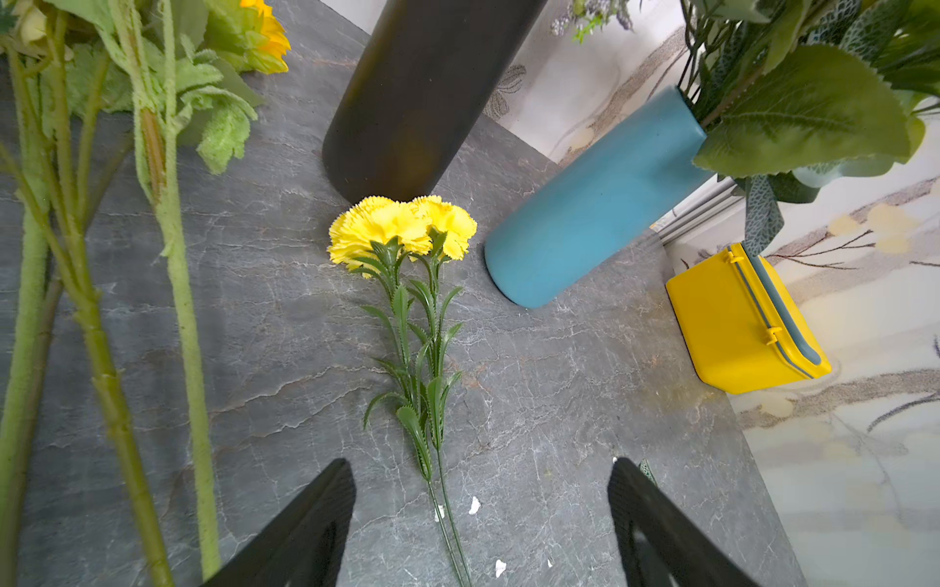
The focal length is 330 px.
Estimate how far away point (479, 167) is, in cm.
43.6
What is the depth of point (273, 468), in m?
0.176
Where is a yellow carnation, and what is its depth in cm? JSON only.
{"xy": [448, 216], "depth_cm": 24.1}
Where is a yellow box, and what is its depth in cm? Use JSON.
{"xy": [752, 345], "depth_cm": 52.1}
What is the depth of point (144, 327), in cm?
16.8
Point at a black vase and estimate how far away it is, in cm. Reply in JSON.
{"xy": [442, 47], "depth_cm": 19.2}
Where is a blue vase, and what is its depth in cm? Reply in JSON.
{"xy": [634, 174], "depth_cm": 24.3}
